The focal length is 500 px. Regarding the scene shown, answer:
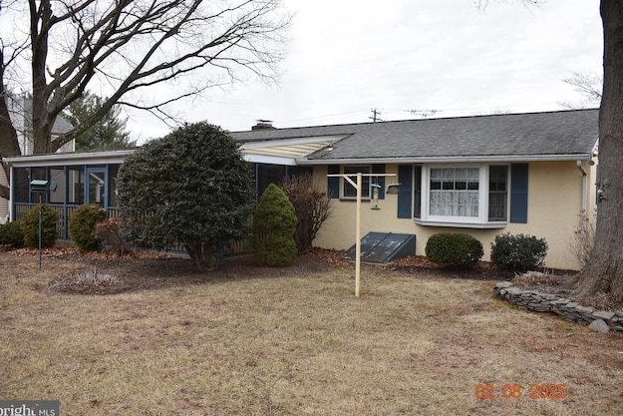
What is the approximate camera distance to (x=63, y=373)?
182 inches

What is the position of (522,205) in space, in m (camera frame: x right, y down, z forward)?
(4.74, -0.07, 11.25)

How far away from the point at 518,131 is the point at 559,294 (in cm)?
614

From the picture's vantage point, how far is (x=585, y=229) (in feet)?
33.6

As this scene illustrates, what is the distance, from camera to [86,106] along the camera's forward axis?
34.8 m

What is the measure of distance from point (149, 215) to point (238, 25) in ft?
43.1

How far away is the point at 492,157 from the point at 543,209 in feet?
5.34

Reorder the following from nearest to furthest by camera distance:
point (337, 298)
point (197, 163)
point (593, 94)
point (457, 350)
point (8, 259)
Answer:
1. point (457, 350)
2. point (337, 298)
3. point (197, 163)
4. point (8, 259)
5. point (593, 94)

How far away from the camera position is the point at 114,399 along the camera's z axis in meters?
4.08

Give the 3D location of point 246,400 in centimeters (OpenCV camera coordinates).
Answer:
(-53, 159, 412)

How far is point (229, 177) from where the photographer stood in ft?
32.0

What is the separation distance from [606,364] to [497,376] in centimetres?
130

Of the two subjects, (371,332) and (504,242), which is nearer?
(371,332)

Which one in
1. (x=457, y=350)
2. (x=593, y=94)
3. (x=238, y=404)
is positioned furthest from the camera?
(x=593, y=94)

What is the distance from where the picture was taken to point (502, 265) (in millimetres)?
10187

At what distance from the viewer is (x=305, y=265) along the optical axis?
37.4ft

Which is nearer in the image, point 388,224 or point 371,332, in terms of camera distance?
point 371,332

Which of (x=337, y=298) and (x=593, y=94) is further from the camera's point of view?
(x=593, y=94)

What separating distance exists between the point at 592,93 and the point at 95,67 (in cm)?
2504

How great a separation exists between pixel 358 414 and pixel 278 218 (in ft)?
23.2

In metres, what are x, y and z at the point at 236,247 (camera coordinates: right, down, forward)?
(-1.86, 0.99, 12.45)

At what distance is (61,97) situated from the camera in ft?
65.1

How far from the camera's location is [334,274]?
34.2ft
